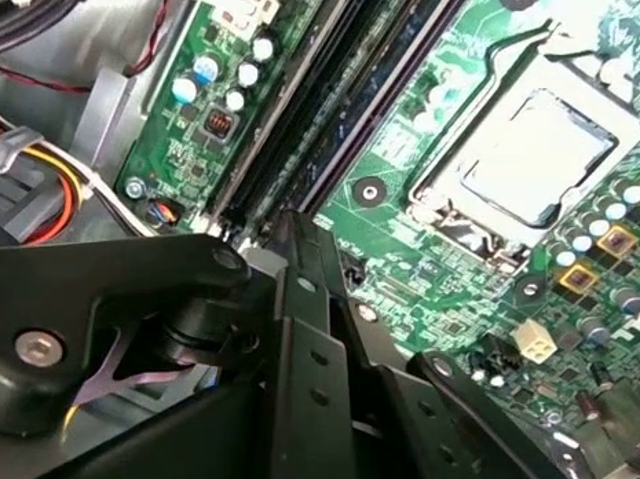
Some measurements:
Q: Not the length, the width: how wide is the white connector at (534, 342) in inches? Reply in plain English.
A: roughly 0.5 inches
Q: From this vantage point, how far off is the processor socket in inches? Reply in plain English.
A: The depth is 6.8 inches.
